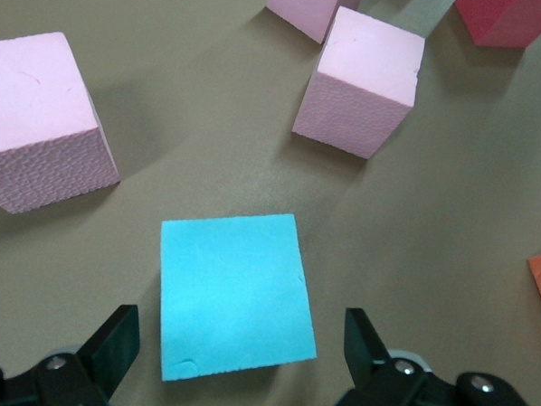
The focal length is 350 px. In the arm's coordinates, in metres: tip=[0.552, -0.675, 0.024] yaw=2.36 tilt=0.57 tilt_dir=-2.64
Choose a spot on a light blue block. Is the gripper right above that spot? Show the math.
Light blue block: pixel (236, 306)
Spot straight below the gripper: (242, 325)
Gap right in the picture ≈ -0.006 m
Gap up in the picture ≈ 0.004 m
Picture right, in the arm's axes = (cos(yaw), sin(yaw)) = (cos(2.36), sin(2.36)) = (-0.710, 0.704)
Picture up, in the arm's axes = (-sin(yaw), cos(yaw)) = (-0.704, -0.710)
Move = gap right × picture right + gap up × picture up = -0.006 × (-0.710, 0.704) + 0.004 × (-0.704, -0.710) = (0.001, -0.007) m
Target = tip + move = (0.552, -0.675) + (0.001, -0.007) = (0.553, -0.682) m
Length of the move = √(0.001² + (-0.007)²) = 0.007 m
Lined up (within 0.02 m)? 0.007 < 0.02, so yes
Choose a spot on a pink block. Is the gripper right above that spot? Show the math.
Pink block: pixel (41, 153)
Spot straight below the gripper: (242, 325)
Gap right in the picture ≈ -0.096 m
Gap up in the picture ≈ 0.072 m
Picture right, in the arm's axes = (cos(yaw), sin(yaw)) = (cos(2.36), sin(2.36)) = (-0.710, 0.704)
Picture up, in the arm's axes = (-sin(yaw), cos(yaw)) = (-0.704, -0.710)
Move = gap right × picture right + gap up × picture up = -0.096 × (-0.710, 0.704) + 0.072 × (-0.704, -0.710) = (0.017, -0.119) m
Target = tip + move = (0.552, -0.675) + (0.017, -0.119) = (0.569, -0.794) m
Length of the move = √(0.017² + (-0.119)²) = 0.120 m
Lined up (within 0.02 m)? 0.120 ≥ 0.02, so no
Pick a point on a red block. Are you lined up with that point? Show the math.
Red block: pixel (503, 7)
Spot straight below the gripper: (242, 325)
Gap right in the picture ≈ 0.219 m
Gap up in the picture ≈ 0.254 m
Picture right, in the arm's axes = (cos(yaw), sin(yaw)) = (cos(2.36), sin(2.36)) = (-0.710, 0.704)
Picture up, in the arm's axes = (-sin(yaw), cos(yaw)) = (-0.704, -0.710)
Move = gap right × picture right + gap up × picture up = 0.219 × (-0.710, 0.704) + 0.254 × (-0.704, -0.710) = (-0.334, -0.026) m
Target = tip + move = (0.552, -0.675) + (-0.334, -0.026) = (0.218, -0.701) m
Length of the move = √((-0.334)² + (-0.026)²) = 0.335 m
Lined up (within 0.02 m)? 0.335 ≥ 0.02, so no
